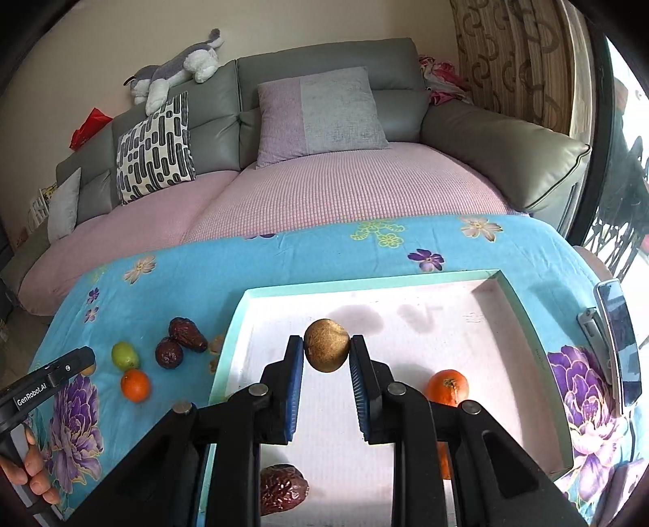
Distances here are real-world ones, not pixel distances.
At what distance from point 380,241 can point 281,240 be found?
14.9 cm

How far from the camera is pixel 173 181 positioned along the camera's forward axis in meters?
0.731

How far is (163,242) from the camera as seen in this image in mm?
502

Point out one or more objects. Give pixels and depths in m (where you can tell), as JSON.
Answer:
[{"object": "stand", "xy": [598, 339]}, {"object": "date", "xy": [282, 489], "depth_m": 0.117}, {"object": "white tray", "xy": [365, 286], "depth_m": 0.254}]

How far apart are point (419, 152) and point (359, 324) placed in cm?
60.5

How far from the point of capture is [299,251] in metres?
0.348

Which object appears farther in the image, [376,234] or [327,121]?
[327,121]

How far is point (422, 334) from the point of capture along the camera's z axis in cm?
22.5

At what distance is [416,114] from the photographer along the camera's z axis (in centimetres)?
74.1

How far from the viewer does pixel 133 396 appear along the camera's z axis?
187 millimetres

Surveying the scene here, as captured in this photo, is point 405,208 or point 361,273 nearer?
point 361,273

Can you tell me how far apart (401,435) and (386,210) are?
0.409 metres

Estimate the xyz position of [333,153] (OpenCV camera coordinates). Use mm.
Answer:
(28, -361, 651)

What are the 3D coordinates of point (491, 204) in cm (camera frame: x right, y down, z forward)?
(35.0, -15.5, 41.5)

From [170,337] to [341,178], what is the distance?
45.2 centimetres

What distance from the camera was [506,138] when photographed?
405 mm

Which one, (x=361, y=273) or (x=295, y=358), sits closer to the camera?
(x=295, y=358)

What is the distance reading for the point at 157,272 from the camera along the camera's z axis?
0.365 m
